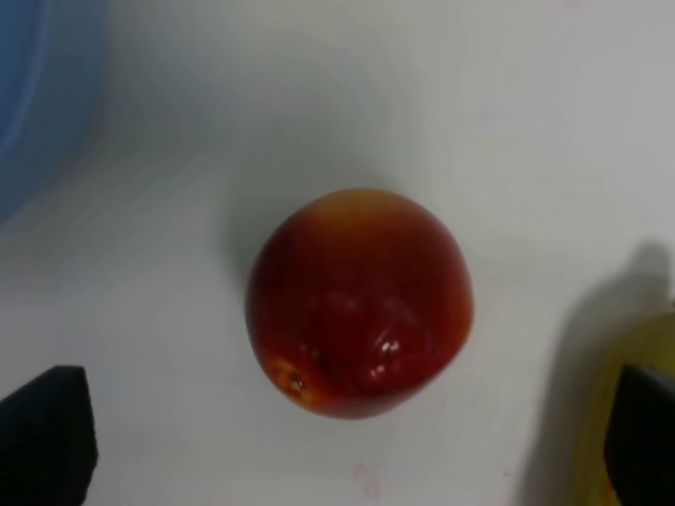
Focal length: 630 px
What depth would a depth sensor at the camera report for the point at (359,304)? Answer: Estimated at 17.8 centimetres.
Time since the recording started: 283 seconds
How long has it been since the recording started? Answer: It has been 283 seconds.
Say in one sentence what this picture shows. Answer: A shiny, round red fruit-like object sits on a white surface, with parts of a blue item and a yellow item at the edges of the view.
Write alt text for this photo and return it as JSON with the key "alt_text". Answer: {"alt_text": "Glossy red fruit-like object on a white surface, seen from above between two dark gripper tips"}
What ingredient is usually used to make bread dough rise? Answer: Yeast
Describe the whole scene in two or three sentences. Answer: A glossy, dark red, rounded object that looks like a fruit lies on a white surface near the middle of the view. Part of a blue object with a curved edge shows at the top left, and part of a yellow object shows at the lower right. Two dark gripper tips come in from the lower left and lower right.
